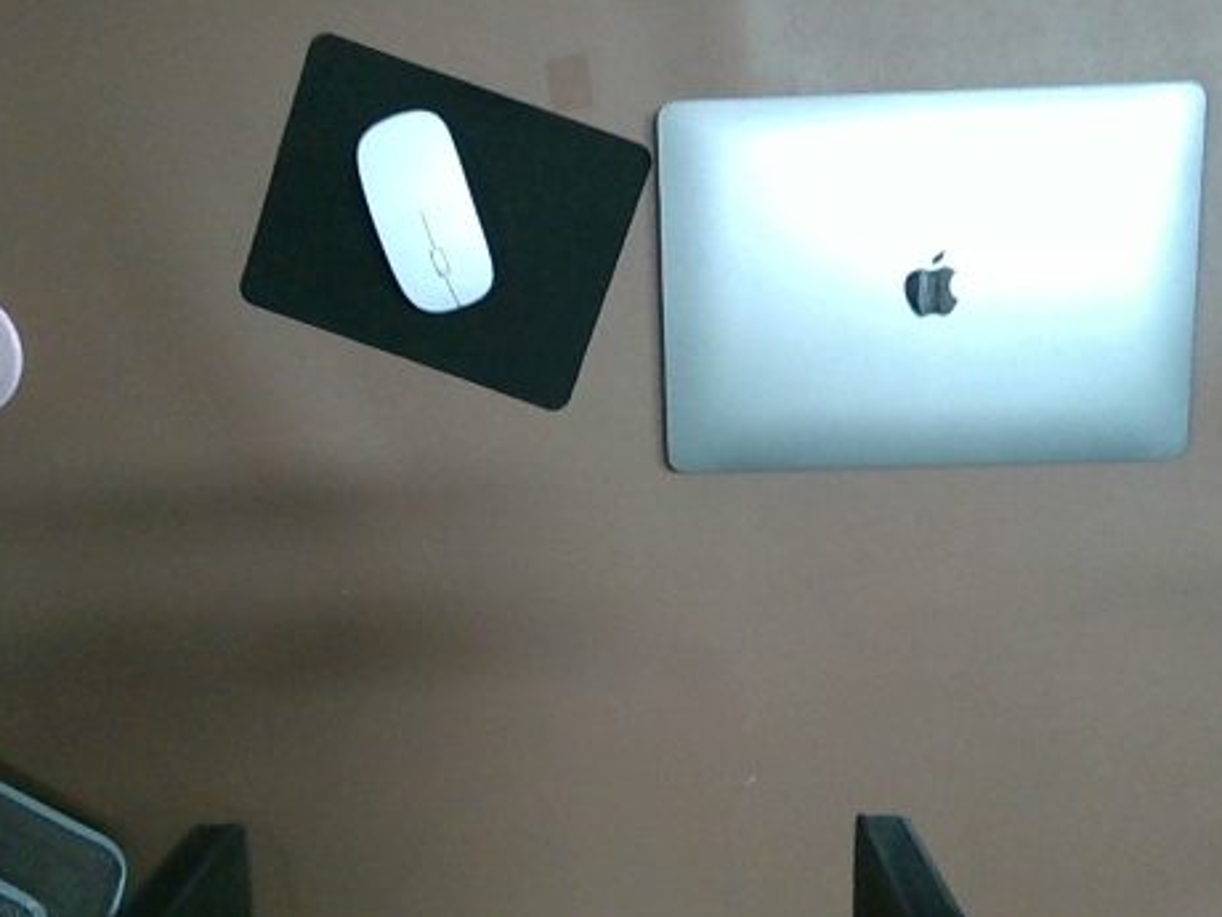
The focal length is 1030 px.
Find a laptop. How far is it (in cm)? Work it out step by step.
Position in the image: (917, 275)
Edges: (661, 285), (1195, 270)
Span in the image = √((1195 − 661)² + (285 − 270)²) = 534 px
Real span ≈ 30.2 cm
Depth = focal length × real span / span in the image = 1030 × 30.2 / 534 = 58.3 cm
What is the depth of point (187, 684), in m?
0.655
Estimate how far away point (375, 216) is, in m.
0.576
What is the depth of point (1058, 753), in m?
0.637
